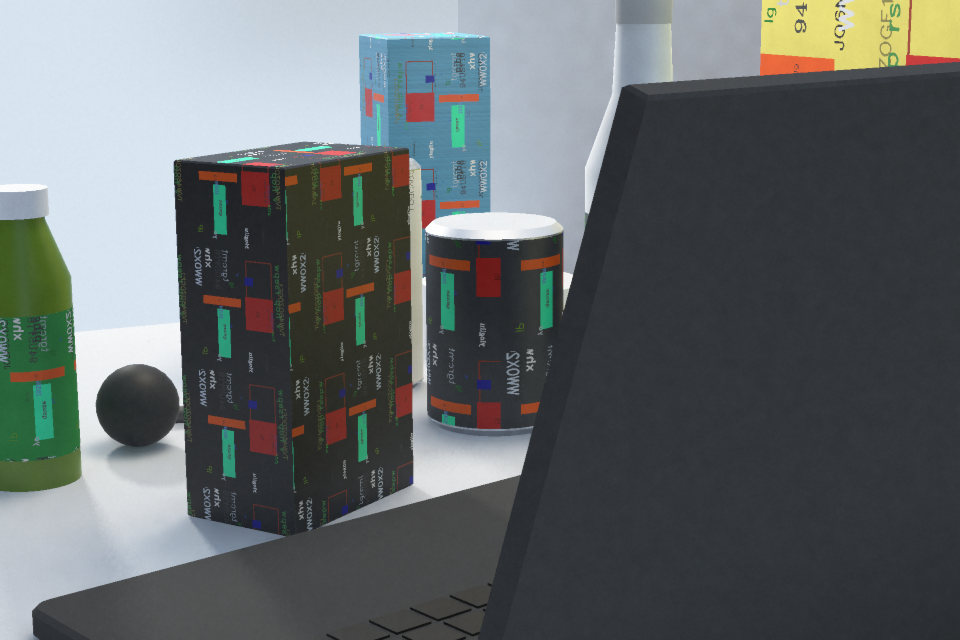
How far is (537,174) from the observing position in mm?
6340

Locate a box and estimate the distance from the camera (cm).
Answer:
[295, 332], 73.3 cm

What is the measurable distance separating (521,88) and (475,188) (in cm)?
525.9

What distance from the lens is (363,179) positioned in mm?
764

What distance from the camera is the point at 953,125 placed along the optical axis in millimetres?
451

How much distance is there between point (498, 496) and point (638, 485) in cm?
33.5

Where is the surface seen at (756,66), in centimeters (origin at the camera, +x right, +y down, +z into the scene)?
(86.8, -79.5, 539.5)

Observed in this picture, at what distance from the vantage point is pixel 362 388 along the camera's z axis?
780 mm

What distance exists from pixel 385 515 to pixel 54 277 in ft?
0.662

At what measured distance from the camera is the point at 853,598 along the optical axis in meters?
0.547

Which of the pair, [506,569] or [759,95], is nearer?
[759,95]

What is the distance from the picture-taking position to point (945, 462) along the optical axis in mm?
543

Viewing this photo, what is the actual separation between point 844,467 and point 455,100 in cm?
67.2

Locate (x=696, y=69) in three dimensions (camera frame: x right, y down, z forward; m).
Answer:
(0.706, -0.817, 5.610)

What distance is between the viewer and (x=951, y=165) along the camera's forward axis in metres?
0.460

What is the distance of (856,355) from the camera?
475mm

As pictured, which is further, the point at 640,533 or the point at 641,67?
the point at 641,67

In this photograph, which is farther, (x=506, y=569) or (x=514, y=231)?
(x=514, y=231)
